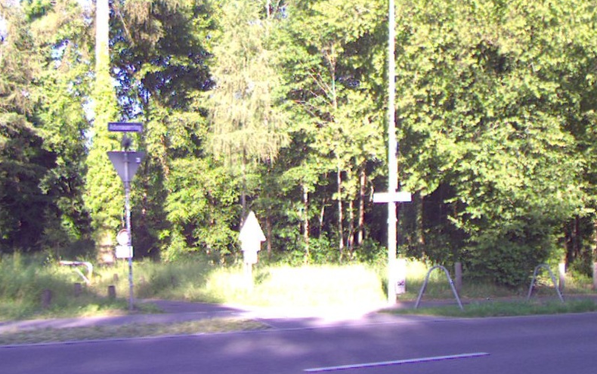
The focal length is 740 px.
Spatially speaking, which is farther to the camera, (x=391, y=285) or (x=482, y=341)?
(x=391, y=285)

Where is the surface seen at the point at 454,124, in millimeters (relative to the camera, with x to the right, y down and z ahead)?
(4168, -1606, 21198)

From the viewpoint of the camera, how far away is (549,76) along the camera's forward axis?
67.3 ft

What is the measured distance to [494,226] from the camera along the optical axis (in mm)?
21970

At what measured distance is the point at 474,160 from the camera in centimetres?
2060

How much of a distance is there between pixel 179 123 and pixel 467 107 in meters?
19.5

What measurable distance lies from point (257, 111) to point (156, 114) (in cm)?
1902

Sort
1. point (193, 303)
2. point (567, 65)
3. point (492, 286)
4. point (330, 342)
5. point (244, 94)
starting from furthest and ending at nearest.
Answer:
point (244, 94) > point (492, 286) > point (567, 65) > point (193, 303) > point (330, 342)

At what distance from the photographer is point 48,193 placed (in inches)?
2306

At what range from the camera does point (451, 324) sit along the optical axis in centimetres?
1273

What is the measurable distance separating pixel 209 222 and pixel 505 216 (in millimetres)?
23833

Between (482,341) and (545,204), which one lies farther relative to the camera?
(545,204)

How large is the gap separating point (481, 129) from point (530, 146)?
1.65 meters

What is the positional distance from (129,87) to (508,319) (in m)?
29.9

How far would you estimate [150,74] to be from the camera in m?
46.1

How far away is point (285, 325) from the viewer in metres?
11.9

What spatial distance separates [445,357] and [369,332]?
2.18 meters

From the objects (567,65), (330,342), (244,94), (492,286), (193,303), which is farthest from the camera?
(244,94)

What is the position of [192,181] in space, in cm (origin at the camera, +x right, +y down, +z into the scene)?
(-601, -32, 4127)

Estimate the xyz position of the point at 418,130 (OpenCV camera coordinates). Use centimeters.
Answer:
(353, -161, 2336)

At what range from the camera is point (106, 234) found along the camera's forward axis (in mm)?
30249

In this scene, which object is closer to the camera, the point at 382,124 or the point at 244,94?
the point at 382,124

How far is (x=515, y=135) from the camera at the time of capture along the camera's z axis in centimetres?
2214
